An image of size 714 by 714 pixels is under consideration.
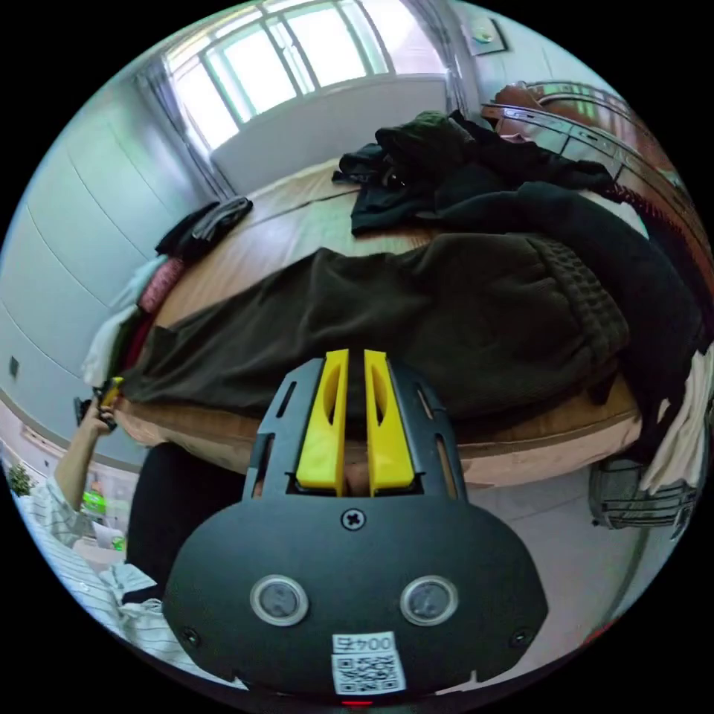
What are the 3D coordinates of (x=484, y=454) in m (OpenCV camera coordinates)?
(0.122, 0.085, 0.162)

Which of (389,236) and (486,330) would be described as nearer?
(486,330)

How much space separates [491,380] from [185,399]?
47.5cm

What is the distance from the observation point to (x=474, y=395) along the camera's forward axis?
0.562 feet

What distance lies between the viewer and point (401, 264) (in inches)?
10.62

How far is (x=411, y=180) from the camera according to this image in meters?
0.363

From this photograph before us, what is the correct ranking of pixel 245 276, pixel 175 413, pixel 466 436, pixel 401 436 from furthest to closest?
pixel 245 276 → pixel 175 413 → pixel 466 436 → pixel 401 436

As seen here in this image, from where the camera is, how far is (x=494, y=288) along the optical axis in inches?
7.31

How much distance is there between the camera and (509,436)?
16.0cm

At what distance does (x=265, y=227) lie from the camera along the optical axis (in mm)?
592

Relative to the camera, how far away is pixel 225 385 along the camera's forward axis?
28.8cm

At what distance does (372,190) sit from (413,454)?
0.655 metres

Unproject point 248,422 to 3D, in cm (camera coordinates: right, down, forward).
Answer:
(-15.4, 8.3, 26.7)

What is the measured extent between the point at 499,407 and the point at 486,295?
120 mm

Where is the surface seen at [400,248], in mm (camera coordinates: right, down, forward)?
(82, -210, 340)

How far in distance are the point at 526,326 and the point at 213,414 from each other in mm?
445

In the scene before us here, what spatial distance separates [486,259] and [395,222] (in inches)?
9.86

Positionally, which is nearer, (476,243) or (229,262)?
(476,243)

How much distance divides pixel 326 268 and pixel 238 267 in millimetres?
363

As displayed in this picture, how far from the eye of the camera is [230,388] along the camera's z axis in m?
0.282

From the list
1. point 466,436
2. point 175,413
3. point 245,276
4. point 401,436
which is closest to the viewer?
point 401,436

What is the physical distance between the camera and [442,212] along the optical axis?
0.288 meters

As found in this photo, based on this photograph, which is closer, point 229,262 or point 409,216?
point 409,216
